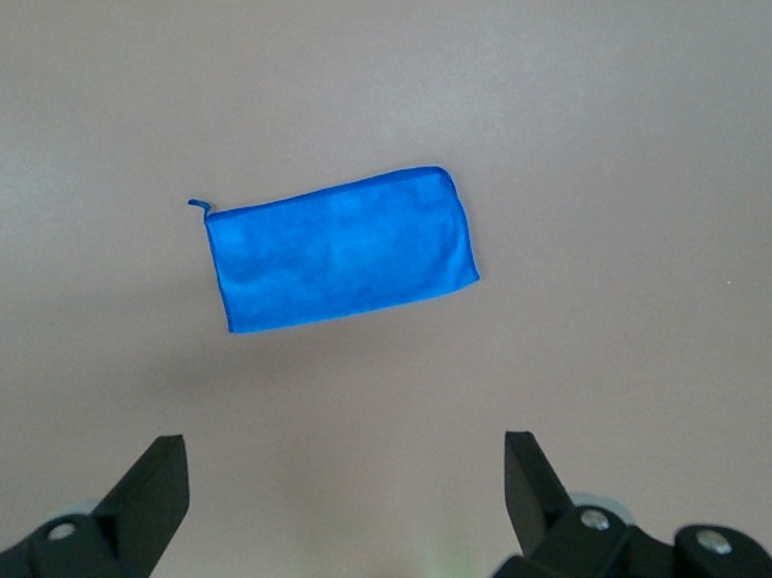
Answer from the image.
Could you estimate how far the bright blue towel is from the camera, in cm? Digits only.
62.8

is the bright blue towel thinner than 30cm across
(yes/no)
yes

What's the end-to-end length of the bright blue towel, in cm? Digits only.
29.7

